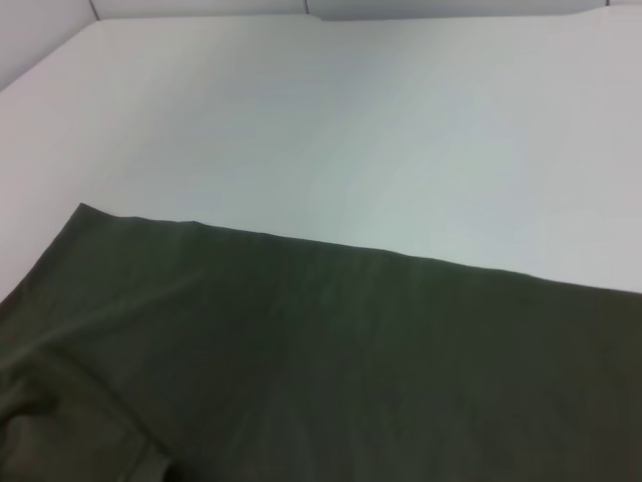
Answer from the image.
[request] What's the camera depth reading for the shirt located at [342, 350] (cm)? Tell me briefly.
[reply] 43.0 centimeters, roughly.
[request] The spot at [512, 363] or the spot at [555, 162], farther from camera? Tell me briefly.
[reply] The spot at [555, 162] sits farther back.
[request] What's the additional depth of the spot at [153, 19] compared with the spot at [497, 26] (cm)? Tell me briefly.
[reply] 24.9 centimeters more distance.
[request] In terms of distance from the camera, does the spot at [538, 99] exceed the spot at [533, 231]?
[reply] yep
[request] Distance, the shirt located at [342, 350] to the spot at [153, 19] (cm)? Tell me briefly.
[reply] I get 79.2 centimeters.
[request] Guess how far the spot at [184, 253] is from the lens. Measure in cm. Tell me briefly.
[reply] 53.9 centimeters from the camera.
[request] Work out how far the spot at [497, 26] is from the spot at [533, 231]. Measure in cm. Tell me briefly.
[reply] 38.5 centimeters
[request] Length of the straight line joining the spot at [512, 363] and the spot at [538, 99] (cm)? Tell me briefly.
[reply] 33.2 centimeters or so.
